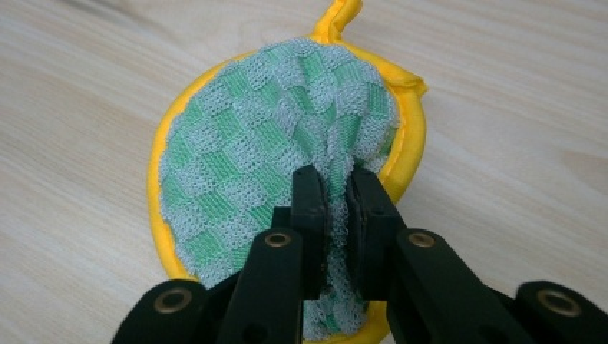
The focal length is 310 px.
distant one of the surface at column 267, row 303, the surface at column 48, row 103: The surface at column 48, row 103.
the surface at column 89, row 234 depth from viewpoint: 6 in.
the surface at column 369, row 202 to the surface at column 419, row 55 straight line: 4 in.
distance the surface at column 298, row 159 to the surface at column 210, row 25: 4 in.
